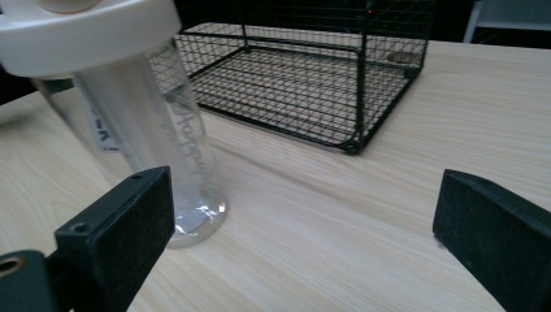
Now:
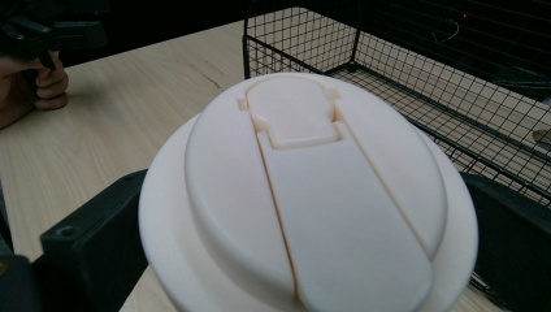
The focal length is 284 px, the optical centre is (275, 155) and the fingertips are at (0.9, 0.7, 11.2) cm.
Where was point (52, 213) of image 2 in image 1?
out of view
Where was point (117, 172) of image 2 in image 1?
[48, 162]
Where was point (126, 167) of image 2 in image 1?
[55, 156]
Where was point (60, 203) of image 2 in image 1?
out of view
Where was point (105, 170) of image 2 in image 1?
[36, 163]
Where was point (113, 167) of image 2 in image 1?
[43, 159]
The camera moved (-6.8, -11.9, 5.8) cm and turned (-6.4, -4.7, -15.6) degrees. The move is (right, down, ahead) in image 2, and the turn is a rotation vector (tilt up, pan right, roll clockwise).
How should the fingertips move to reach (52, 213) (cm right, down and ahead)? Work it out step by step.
Same point in image 1: out of view, so can't triangulate
Depth by eye ≈ 25.7 cm
Right of the camera ≈ -20.4 cm
Down from the camera ≈ 5.3 cm
From the fingertips = (right, down, depth) - fingertips = (-20.4, 5.3, 25.7) - (0.9, 0.7, 11.2) = (-21.3, 4.6, 14.5) cm
Would closing now pinch that exact spot? no
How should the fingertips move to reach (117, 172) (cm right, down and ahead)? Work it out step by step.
Same point in image 1: (48, 162)
Lens distortion: small
Without the rotation = (48, 162) rotated by (6.4, 4.7, 15.6) degrees = (91, 75)
Disparity in y = 75 - 172 = -97 px
Pixels from centre = 75 - 155 = -80 px
Depth = (focal length * move down - pixels from centre * move ahead) / disparity = (284 * (-11.9) - (-80) * 5.8) / (-97) = (-3379.6 - (-464)) / (-97) = -2915.6 / (-97) = 30.1 cm
Right of the camera ≈ -16.9 cm
Down from the camera ≈ 1.8 cm
From the fingertips = (right, down, depth) - fingertips = (-16.9, 1.8, 30.1) - (0.9, 0.7, 11.2) = (-17.8, 1.1, 18.9) cm
Would closing now pinch that exact spot? no
